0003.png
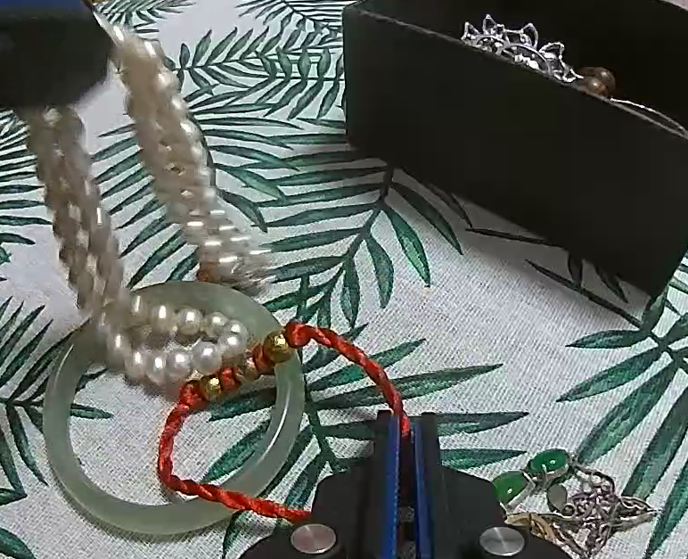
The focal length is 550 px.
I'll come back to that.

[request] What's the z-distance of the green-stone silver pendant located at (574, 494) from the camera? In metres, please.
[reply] roughly 0.116 m
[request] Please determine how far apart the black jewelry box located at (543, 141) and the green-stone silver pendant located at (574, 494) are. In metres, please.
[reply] roughly 0.097 m
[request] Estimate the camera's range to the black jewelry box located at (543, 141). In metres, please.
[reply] roughly 0.147 m
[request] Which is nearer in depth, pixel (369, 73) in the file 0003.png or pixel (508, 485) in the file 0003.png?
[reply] pixel (508, 485) in the file 0003.png
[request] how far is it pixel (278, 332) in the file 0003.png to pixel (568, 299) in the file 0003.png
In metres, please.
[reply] roughly 0.086 m
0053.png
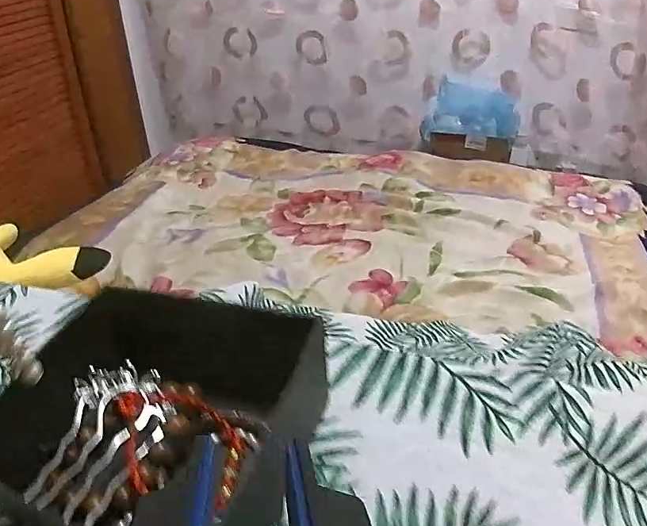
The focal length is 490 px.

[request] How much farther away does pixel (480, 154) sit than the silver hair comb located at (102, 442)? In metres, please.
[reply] roughly 1.469 m
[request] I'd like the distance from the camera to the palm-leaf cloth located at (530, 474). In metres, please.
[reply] roughly 0.198 m
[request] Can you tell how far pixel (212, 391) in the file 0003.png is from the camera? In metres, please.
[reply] roughly 0.136 m
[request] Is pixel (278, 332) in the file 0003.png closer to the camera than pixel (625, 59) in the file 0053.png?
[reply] yes
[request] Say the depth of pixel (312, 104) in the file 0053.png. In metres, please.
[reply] roughly 2.010 m
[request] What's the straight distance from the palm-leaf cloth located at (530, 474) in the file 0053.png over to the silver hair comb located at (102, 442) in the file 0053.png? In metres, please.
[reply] roughly 0.202 m
